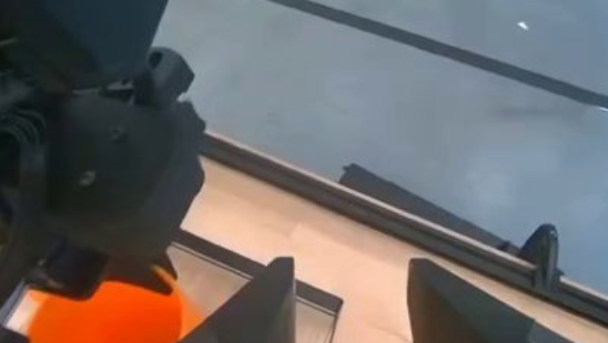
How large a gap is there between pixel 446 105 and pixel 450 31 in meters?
0.422

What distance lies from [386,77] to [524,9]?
763mm

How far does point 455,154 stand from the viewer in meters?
1.764

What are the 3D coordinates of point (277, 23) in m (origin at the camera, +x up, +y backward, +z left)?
(0.617, -2.148, 0.111)

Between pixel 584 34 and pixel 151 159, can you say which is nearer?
pixel 151 159

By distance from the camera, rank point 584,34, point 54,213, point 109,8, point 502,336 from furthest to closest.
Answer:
1. point 584,34
2. point 54,213
3. point 109,8
4. point 502,336

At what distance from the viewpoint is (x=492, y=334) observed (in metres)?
0.071

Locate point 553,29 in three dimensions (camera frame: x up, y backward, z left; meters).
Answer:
(0.599, -2.137, -1.062)

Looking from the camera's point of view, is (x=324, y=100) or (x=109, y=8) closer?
(x=109, y=8)

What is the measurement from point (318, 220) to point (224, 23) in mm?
1756

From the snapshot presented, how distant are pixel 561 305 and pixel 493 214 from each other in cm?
117.7

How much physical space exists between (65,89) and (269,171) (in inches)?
17.00

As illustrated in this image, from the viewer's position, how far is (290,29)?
2125mm

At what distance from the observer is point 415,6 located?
2.220 meters

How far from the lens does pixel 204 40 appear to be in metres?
2.087

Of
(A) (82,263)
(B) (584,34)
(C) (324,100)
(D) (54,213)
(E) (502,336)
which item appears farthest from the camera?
(B) (584,34)

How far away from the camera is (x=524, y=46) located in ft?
6.812

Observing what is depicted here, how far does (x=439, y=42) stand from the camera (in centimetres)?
209.5

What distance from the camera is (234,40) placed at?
208.5 centimetres

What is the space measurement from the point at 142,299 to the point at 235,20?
78.79 inches

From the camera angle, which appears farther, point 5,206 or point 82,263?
point 82,263

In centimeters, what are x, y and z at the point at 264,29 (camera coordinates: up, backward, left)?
(58.4, -212.3, 16.1)

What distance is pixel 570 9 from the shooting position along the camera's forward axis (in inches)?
86.90
